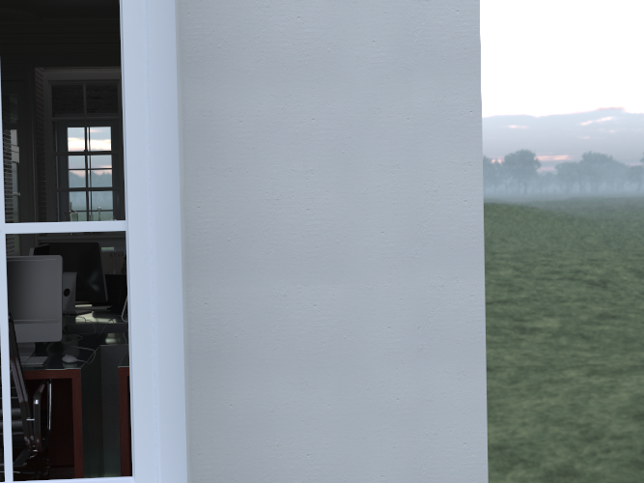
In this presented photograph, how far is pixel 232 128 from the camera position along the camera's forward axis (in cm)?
196

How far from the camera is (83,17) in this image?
6854mm

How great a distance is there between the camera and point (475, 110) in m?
2.03

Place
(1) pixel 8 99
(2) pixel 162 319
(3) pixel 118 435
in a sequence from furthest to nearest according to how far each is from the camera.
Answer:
(1) pixel 8 99 → (3) pixel 118 435 → (2) pixel 162 319

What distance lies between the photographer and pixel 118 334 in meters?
4.72

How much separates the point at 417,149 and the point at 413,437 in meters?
0.68

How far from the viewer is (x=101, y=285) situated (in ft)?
18.6

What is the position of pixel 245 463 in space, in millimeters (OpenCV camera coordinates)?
(-179, 517, 2000)

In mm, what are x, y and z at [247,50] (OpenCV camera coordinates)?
(-172, -440, 1960)

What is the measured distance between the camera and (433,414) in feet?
6.72

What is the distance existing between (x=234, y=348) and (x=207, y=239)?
26 centimetres

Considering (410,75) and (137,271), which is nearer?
(137,271)

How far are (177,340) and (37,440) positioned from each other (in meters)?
2.04

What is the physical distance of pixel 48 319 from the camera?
4.06 meters

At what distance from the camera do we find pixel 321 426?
202 centimetres

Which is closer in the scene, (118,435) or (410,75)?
(410,75)

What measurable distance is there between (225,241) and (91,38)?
5.74 meters

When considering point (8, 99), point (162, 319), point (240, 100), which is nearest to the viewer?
point (162, 319)

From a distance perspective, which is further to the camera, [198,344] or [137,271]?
[198,344]

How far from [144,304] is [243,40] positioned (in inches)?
25.5

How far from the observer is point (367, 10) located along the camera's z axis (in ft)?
6.52

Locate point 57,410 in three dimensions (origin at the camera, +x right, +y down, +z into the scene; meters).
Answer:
(-1.48, 0.94, 4.73)

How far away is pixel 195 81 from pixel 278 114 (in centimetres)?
21
